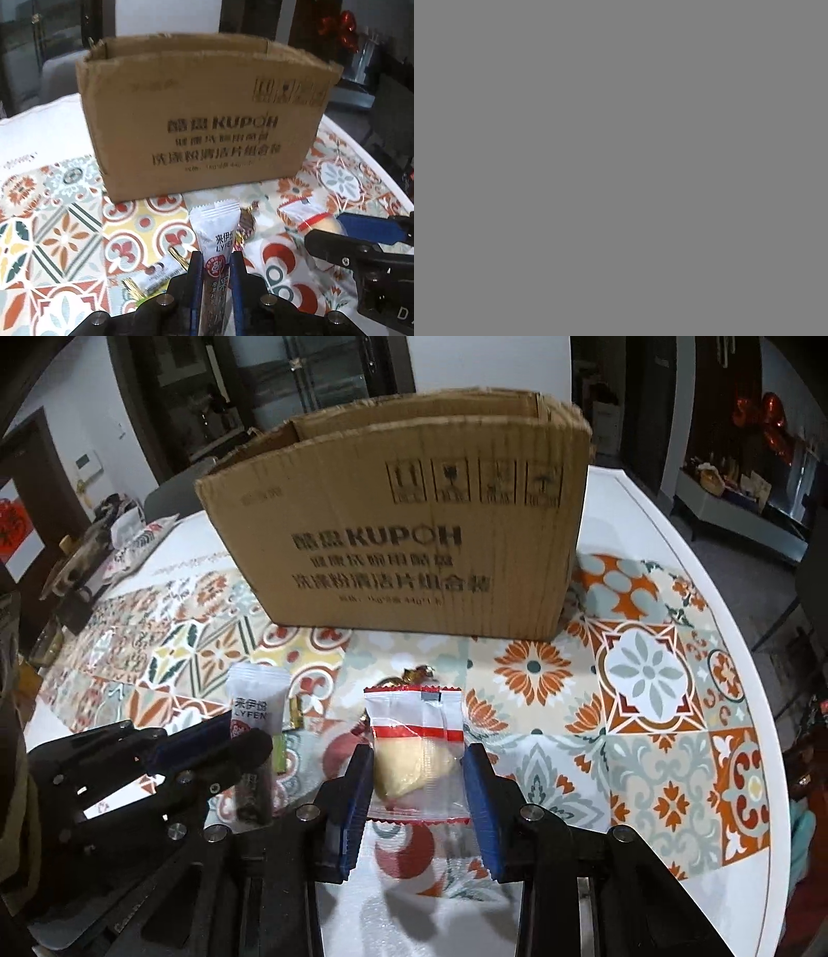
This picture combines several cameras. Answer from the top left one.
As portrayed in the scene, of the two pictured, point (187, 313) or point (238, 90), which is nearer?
point (187, 313)

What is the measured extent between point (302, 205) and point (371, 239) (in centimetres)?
6.2

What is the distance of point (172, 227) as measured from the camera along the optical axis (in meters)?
0.209

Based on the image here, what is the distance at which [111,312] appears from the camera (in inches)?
5.48

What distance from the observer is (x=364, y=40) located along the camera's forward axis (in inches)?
82.06

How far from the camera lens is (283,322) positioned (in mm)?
57

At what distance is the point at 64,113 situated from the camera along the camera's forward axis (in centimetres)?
40.2

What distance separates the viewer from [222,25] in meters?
3.088

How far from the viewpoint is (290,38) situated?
200.9 cm

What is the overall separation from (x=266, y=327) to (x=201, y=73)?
0.158m

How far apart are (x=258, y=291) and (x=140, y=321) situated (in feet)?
0.159

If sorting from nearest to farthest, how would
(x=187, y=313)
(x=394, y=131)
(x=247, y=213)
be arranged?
(x=187, y=313) → (x=247, y=213) → (x=394, y=131)

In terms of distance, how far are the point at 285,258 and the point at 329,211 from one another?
9.6 cm

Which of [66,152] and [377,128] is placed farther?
[377,128]

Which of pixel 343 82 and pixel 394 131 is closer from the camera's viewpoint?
pixel 394 131

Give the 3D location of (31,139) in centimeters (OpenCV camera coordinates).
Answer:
(-34.3, -7.2, 33.0)

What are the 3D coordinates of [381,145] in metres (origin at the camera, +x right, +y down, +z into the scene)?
(1.577, -0.283, 1.566)

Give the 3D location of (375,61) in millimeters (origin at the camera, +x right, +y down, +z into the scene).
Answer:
(2462, -1748, 2319)

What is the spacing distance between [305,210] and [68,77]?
24.98 inches

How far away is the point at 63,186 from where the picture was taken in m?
0.241

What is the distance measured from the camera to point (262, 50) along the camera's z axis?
286 millimetres

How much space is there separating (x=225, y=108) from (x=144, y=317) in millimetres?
160

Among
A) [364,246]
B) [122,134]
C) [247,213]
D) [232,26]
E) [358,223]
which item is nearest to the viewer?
[364,246]
